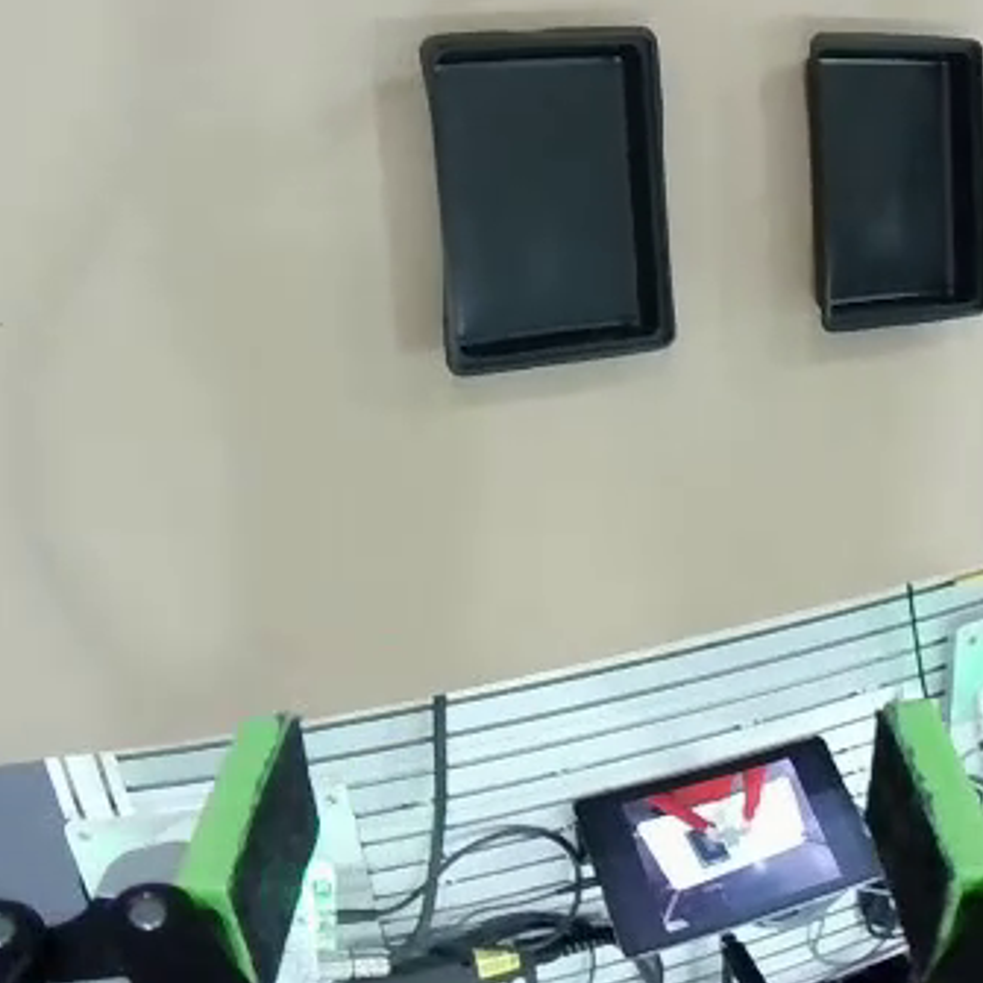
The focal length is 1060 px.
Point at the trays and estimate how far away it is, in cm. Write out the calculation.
Location: (547, 195)
Opposite edges: (537, 29), (565, 362)
Span in the image = sqrt((565 - 537)^2 + (362 - 29)^2) = 334 px
Real span: about 19.3 cm
Depth = focal length * real span / span in the image = 1060 * 19.3 / 334 = 61.3 cm
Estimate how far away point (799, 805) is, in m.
0.887
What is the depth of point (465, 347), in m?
0.617
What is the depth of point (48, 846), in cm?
148.0
